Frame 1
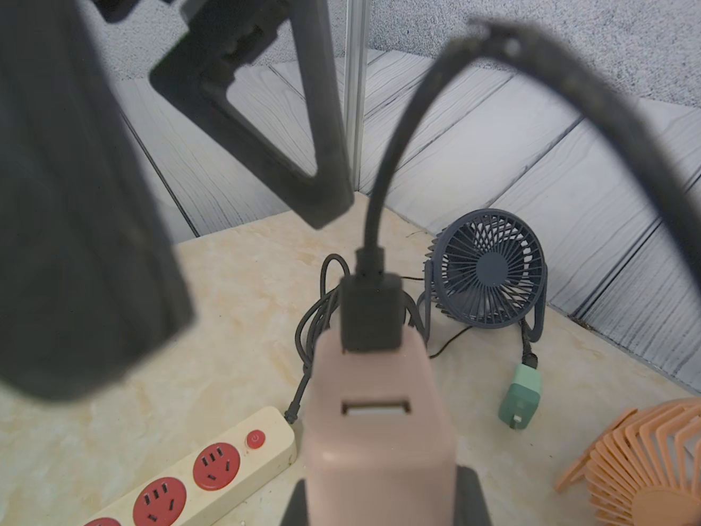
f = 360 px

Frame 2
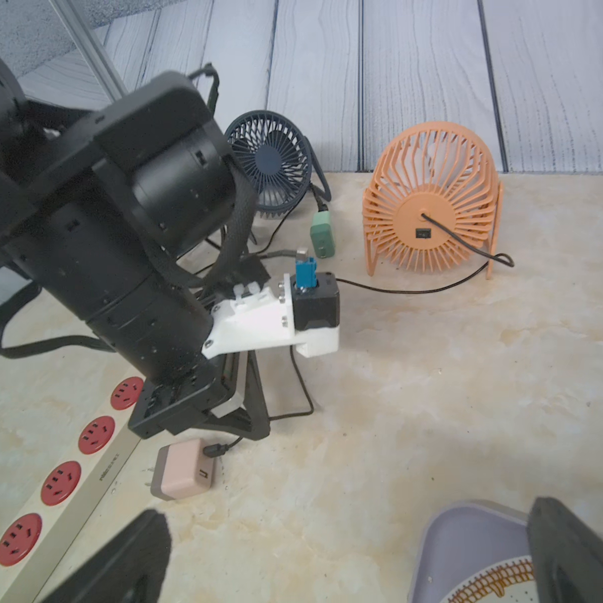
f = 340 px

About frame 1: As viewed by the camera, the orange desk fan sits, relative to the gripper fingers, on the right.
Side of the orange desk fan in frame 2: right.
